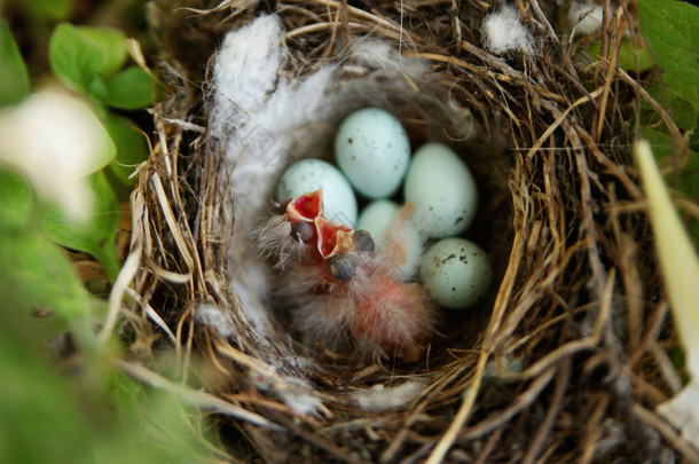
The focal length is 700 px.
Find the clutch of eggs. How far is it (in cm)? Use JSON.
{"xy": [422, 188], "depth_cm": 12.7}
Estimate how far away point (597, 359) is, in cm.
9.2
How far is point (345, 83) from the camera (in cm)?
13.2
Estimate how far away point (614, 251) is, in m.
0.099
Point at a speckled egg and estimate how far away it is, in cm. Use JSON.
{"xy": [441, 190], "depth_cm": 12.6}
